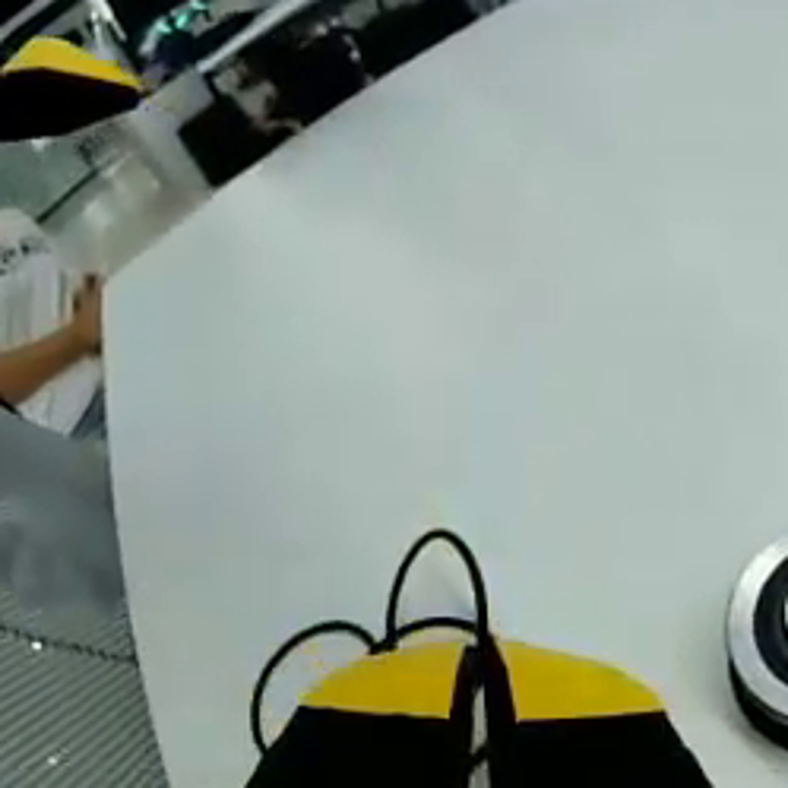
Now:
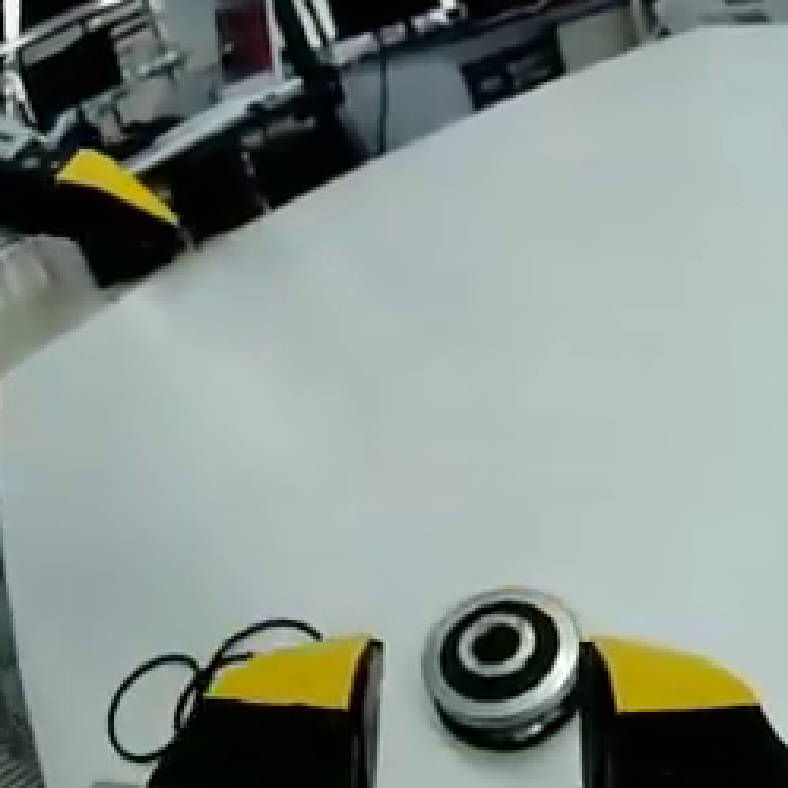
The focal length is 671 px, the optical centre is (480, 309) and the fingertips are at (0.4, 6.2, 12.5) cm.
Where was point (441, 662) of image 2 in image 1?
[756, 631]
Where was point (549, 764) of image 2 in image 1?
out of view
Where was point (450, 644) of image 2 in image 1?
[770, 605]
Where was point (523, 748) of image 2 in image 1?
out of view
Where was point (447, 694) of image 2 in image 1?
[760, 676]
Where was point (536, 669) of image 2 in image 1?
out of view
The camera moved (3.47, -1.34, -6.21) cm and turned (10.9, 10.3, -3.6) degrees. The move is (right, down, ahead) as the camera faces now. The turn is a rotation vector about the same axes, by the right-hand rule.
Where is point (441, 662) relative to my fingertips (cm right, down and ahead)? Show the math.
Same point in image 1: (756, 631)
Lens distortion: too large to triangulate
Estimated depth ≈ 15.5 cm
Right of the camera ≈ -1.0 cm
Down from the camera ≈ 9.1 cm
From the fingertips = (right, down, depth) − fingertips = (-1.0, 9.1, 15.5) − (0.4, 6.2, 12.5) = (-1.4, 2.9, 3.0) cm
Would the fingertips close on that exact spot? no
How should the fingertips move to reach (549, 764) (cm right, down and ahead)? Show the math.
Same point in image 1: out of view, so can't triangulate
Estimated depth ≈ 13.8 cm
Right of the camera ≈ 1.7 cm
Down from the camera ≈ 11.3 cm
From the fingertips = (right, down, depth) − fingertips = (1.7, 11.3, 13.8) − (0.4, 6.2, 12.5) = (1.3, 5.1, 1.3) cm
Would the fingertips close on that exact spot? no
